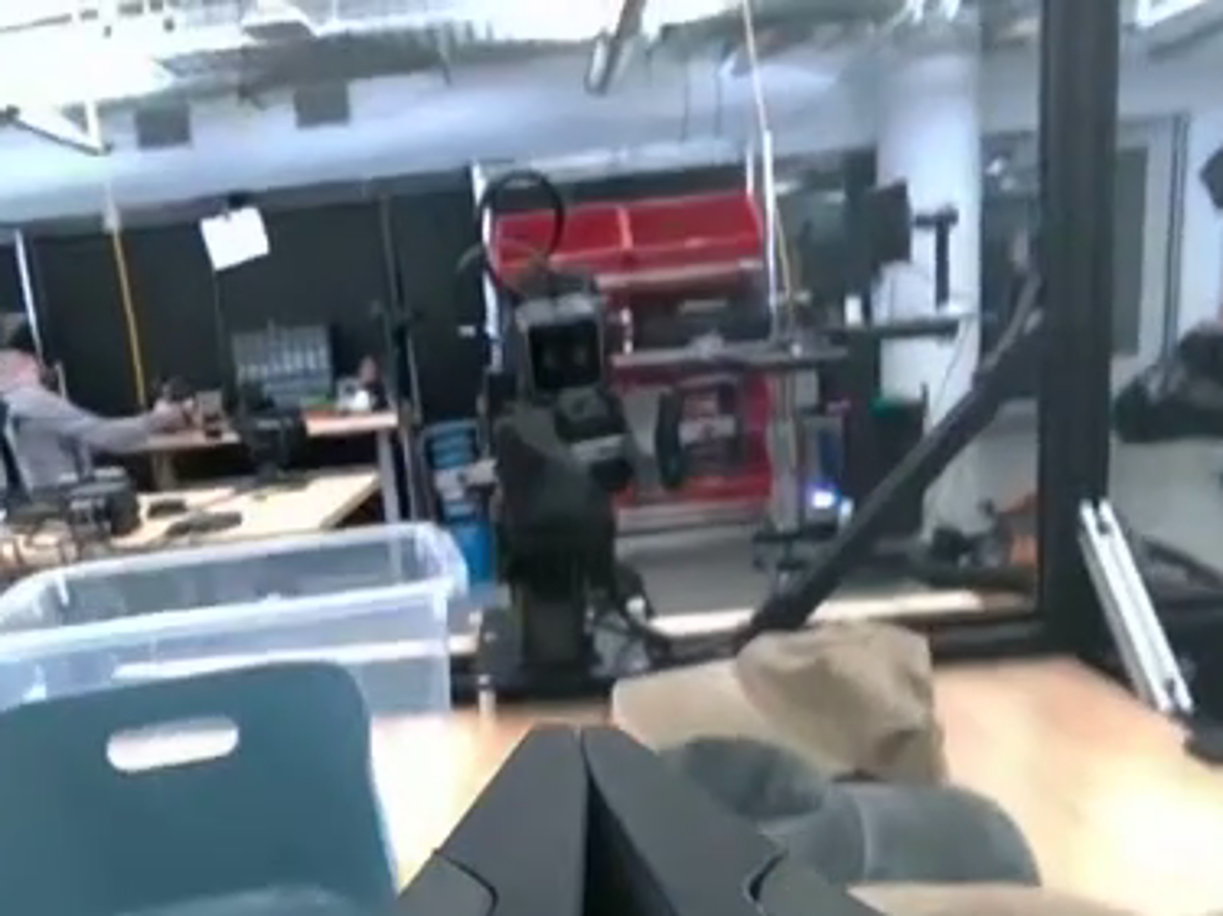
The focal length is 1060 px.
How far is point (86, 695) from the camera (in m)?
0.504
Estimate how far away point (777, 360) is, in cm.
415.2
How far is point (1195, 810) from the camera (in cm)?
52.2
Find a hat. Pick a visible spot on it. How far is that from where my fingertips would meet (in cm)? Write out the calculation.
Where the fingertips would meet: pixel (582, 781), depth ≈ 11.0 cm
Hat: pixel (820, 689), depth ≈ 55.6 cm
Forward = object depth - fingertip depth = 55.6 - 11.0 = 44.6 cm
Right of the fingertips ≈ 16.6 cm
Down from the fingertips ≈ 3.0 cm
Distance = sqrt(forward^2 + right^2 + down^2) = sqrt(44.6^2 + 16.6^2 + 3.0^2) = 47.7 cm
